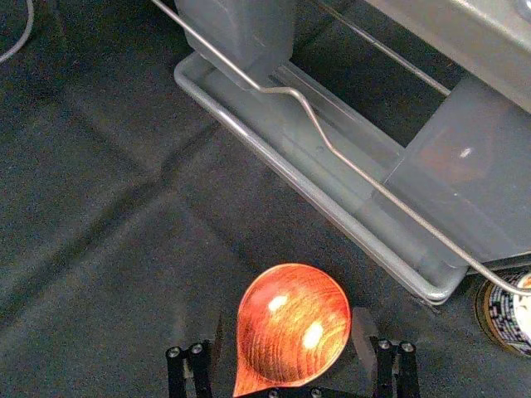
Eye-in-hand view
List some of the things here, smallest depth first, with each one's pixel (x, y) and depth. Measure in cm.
1. patterned can: [505, 317]; 16.7 cm
2. dish drying rack: [342, 163]; 21.7 cm

